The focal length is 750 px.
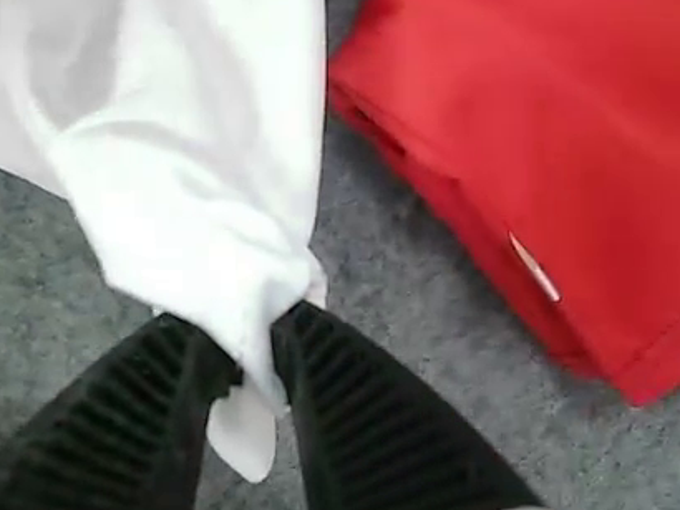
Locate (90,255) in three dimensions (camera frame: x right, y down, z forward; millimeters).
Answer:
(-68, 0, 202)

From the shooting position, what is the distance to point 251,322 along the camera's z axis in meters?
0.129

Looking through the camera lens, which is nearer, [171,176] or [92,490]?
[92,490]

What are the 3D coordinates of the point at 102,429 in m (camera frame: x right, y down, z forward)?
(-0.030, 0.022, 0.096)

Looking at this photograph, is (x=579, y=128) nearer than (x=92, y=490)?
No

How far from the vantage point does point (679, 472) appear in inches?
10.94

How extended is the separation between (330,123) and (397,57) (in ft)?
0.101

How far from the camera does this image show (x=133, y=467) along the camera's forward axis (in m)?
0.091

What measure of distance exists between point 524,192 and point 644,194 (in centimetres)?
3.7

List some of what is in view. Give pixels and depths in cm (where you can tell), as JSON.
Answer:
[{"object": "red shirt", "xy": [614, 68], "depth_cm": 20.8}, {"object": "white shirt", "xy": [183, 68]}]

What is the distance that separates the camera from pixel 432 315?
0.765 ft

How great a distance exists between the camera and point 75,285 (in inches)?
8.03

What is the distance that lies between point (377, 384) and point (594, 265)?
0.432ft

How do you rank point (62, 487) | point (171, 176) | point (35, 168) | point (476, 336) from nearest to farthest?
point (62, 487) < point (171, 176) < point (35, 168) < point (476, 336)

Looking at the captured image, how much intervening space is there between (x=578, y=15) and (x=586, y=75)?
0.053ft

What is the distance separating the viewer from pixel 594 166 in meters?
0.214

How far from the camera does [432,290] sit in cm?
23.0

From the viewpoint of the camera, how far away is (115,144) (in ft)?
0.463
